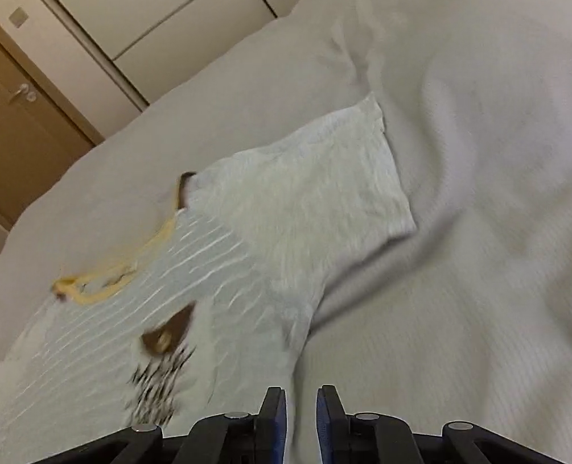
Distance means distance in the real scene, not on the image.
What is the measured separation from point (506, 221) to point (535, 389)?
4.82 inches

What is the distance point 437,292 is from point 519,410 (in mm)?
101

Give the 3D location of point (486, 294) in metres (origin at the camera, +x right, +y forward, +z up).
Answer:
(0.126, 0.244, -0.036)

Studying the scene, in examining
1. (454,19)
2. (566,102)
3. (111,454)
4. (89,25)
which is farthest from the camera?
(89,25)

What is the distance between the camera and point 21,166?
2.304 metres

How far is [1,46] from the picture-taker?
1871mm

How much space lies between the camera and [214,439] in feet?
0.266

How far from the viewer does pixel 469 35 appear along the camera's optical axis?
35.1cm

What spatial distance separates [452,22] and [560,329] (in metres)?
0.330

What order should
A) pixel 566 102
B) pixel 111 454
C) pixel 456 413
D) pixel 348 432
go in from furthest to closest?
pixel 566 102, pixel 456 413, pixel 348 432, pixel 111 454

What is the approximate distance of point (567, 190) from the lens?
0.803ft

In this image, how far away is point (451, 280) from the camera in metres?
0.266

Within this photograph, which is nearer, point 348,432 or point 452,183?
point 348,432

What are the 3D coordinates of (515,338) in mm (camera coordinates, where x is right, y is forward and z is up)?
(132, 212, -56)

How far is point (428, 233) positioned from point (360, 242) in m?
0.054

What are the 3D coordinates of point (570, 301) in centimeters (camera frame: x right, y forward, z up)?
(16.5, 20.4, -3.3)

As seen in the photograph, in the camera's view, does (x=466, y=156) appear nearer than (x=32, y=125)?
Yes

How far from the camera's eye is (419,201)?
0.320m

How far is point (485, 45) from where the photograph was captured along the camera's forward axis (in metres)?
0.330

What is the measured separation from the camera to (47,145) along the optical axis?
2.267 m

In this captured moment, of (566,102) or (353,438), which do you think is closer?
(353,438)

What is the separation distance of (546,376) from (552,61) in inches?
9.94
